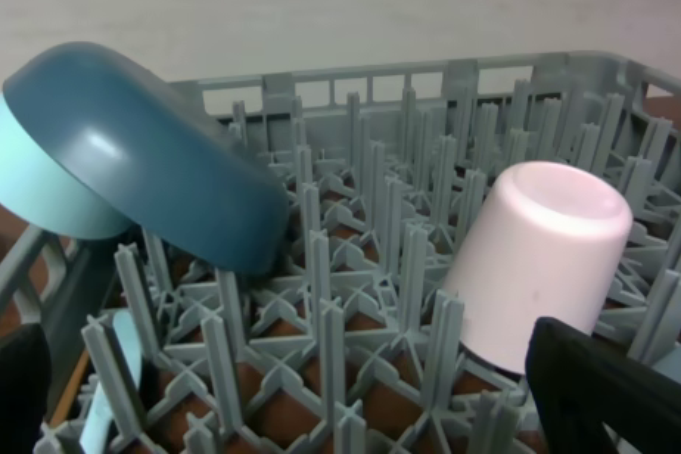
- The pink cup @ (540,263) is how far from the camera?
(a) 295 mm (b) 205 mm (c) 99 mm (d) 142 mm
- b
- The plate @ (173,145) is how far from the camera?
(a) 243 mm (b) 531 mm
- a
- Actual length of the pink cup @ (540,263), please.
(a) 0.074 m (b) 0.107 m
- b
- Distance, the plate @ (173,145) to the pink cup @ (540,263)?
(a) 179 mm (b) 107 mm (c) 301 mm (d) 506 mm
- a
